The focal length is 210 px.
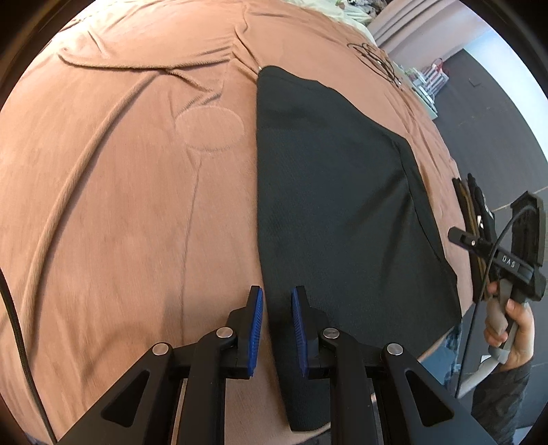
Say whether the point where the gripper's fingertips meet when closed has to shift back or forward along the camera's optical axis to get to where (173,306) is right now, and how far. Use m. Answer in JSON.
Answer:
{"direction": "back", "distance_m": 0.035}

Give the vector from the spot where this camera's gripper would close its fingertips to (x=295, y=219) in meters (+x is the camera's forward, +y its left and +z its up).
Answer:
(0.012, -0.014, 0.047)

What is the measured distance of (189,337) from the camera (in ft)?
0.313

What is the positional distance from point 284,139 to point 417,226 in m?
0.194

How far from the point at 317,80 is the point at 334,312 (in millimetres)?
285

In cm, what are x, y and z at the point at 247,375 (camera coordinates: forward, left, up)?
(6.5, 1.0, -5.1)

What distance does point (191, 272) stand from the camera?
0.344 feet

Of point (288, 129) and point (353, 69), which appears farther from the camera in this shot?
point (353, 69)

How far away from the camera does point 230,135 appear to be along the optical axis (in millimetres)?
139

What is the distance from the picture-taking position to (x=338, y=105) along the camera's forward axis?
0.218 m

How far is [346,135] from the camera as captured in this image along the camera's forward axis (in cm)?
20.1

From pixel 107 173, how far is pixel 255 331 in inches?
4.83

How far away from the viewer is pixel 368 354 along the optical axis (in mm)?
66

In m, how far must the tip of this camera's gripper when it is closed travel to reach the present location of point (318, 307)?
0.032

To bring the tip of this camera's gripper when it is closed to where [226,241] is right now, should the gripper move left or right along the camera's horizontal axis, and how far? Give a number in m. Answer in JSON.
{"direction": "left", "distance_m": 0.027}

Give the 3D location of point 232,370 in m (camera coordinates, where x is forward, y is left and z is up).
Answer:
(0.064, 0.015, -0.048)

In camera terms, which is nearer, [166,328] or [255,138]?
[166,328]

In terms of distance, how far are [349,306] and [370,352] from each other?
0.263ft

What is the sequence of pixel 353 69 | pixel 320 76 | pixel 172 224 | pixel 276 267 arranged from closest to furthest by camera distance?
pixel 172 224 → pixel 276 267 → pixel 320 76 → pixel 353 69

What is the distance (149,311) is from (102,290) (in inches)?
1.15

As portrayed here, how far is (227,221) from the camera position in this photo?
0.398 ft

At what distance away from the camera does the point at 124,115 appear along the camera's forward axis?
10.5 cm

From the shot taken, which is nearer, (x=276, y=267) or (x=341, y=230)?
(x=276, y=267)

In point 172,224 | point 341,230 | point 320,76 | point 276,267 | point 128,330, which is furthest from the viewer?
point 320,76

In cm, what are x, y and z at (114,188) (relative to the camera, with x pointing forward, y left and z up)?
(9.4, 9.4, 2.9)

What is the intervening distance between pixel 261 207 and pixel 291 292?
0.189 ft

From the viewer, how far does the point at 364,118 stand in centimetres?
23.7
